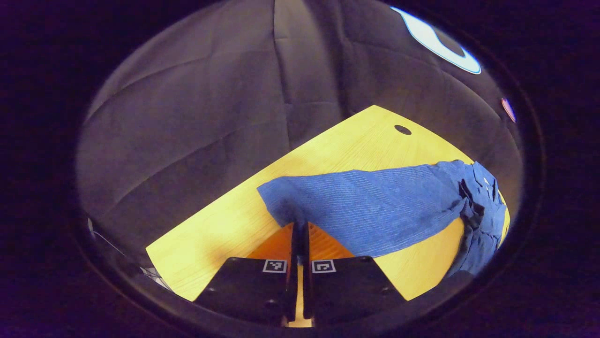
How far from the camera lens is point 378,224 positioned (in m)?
0.162

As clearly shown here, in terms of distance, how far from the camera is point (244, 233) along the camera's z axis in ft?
0.533

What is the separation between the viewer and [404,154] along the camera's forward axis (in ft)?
0.885

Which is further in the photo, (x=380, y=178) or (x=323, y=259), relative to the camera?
(x=380, y=178)

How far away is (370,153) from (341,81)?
37.1cm

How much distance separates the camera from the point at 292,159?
25.8 centimetres

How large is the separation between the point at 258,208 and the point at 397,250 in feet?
0.631

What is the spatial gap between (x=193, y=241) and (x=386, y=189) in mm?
292

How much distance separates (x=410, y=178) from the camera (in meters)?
0.213

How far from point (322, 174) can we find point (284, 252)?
0.155m

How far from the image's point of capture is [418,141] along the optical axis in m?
0.309

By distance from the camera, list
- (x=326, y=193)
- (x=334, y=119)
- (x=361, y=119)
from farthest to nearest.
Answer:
(x=334, y=119)
(x=361, y=119)
(x=326, y=193)

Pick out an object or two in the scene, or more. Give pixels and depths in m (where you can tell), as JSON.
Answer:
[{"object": "yellow table", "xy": [220, 230], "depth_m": 0.164}, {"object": "blue garment", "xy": [483, 211]}]

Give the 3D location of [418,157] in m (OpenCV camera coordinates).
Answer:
(0.276, -0.043, 0.267)

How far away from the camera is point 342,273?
0.062 meters

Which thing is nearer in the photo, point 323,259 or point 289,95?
point 323,259

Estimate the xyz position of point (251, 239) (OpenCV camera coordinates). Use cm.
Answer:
(-5.7, 8.9, 15.7)

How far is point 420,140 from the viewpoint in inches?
12.39
